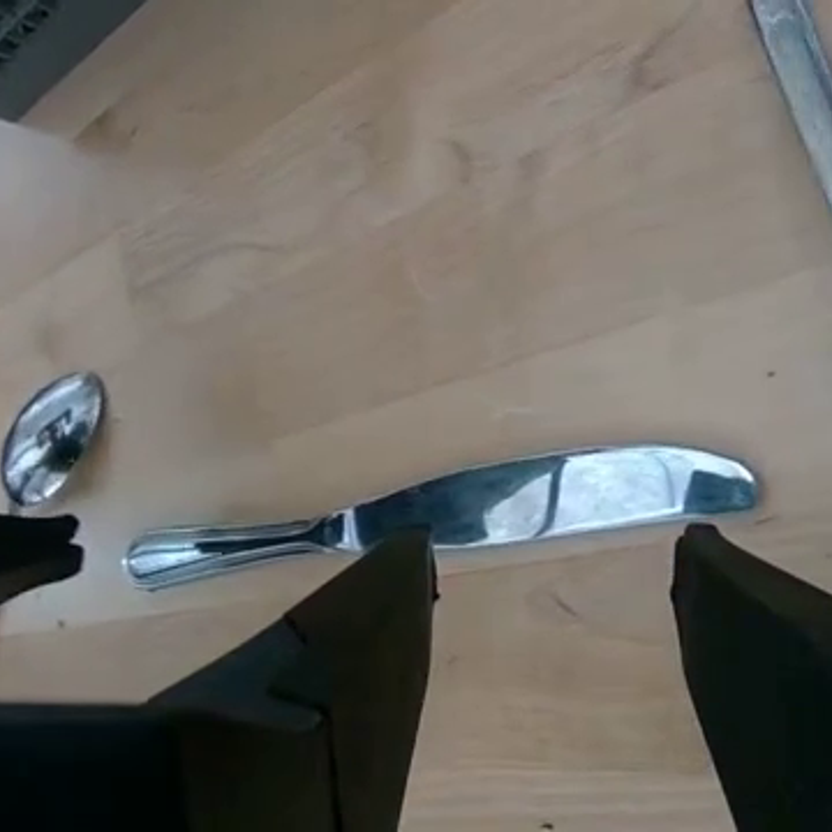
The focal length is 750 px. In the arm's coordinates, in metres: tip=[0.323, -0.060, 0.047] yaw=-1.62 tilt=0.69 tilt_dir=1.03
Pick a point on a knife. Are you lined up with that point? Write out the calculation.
Knife: at (597, 488)
Spot straight below the gripper: (689, 500)
Error right in the picture ≈ -0.021 m
Error up in the picture ≈ 0.001 m
Picture right, in the arm's axes = (cos(yaw), sin(yaw)) = (cos(-1.62), sin(-1.62)) = (-0.049, -0.999)
Picture up, in the arm's axes = (-sin(yaw), cos(yaw)) = (0.999, -0.049)
Move = error right × picture right + error up × picture up = -0.021 × (-0.049, -0.999) + 0.001 × (0.999, -0.049) = (0.002, 0.021) m
New position = tip + move = (0.323, -0.060) + (0.002, 0.021) = (0.325, -0.039) m
Length of the move = √(0.002² + 0.021²) = 0.021 m
Lined up (within 0.02 m)? 0.021 ≥ 0.02, so no
